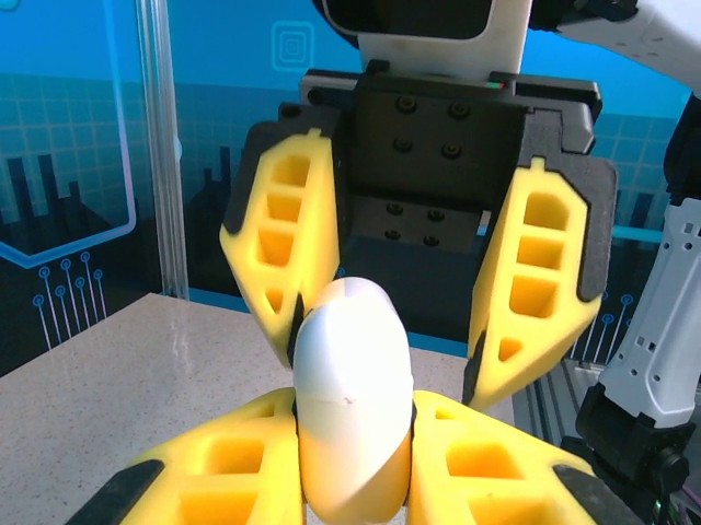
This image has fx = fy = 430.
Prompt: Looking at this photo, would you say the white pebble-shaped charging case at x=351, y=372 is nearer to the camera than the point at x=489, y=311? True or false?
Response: True.

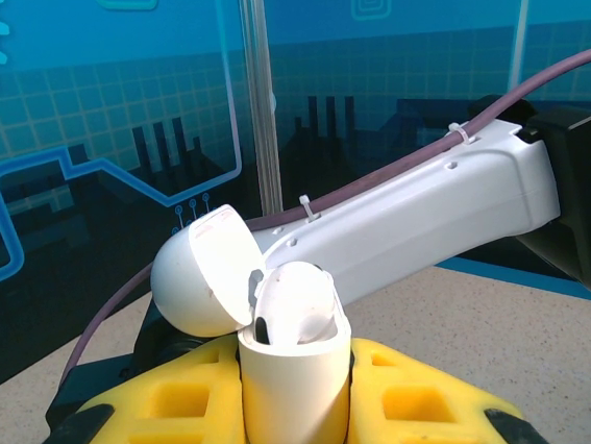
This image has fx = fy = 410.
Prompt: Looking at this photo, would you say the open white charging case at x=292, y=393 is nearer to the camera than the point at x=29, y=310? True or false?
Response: True.

